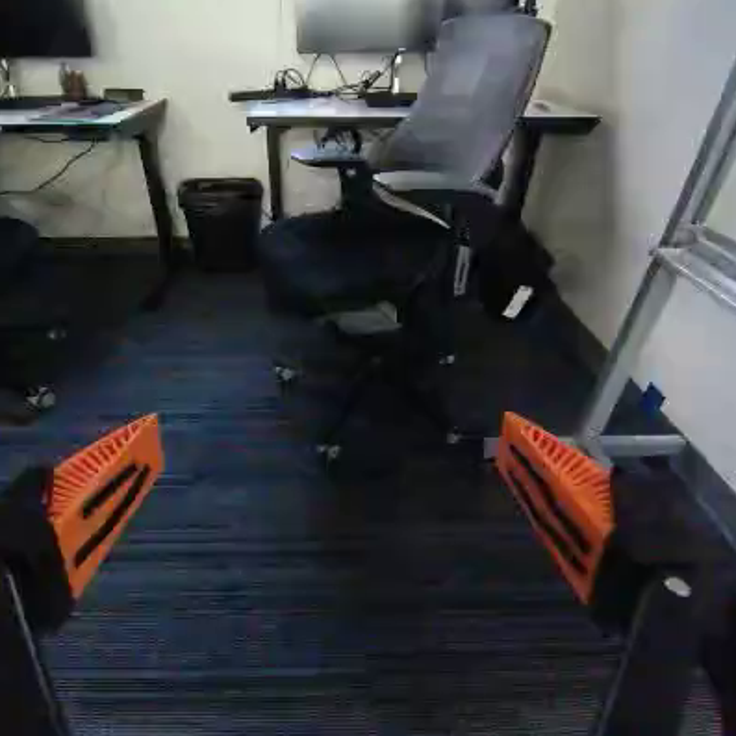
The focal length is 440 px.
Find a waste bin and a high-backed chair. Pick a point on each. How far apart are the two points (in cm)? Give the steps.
Waste bin: pixel (219, 225), depth ≈ 203.8 cm
High-backed chair: pixel (458, 104), depth ≈ 99.9 cm
Gap across the image ≈ 78.6 cm
Depth gap = 203.8 - 99.9 = 103.9 cm
Distance = √(gap across the image² + depth gap²) = √(78.6² + 103.9²) = 130.3 cm
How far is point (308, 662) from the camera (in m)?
0.83
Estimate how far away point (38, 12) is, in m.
1.62
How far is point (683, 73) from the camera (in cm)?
119.2
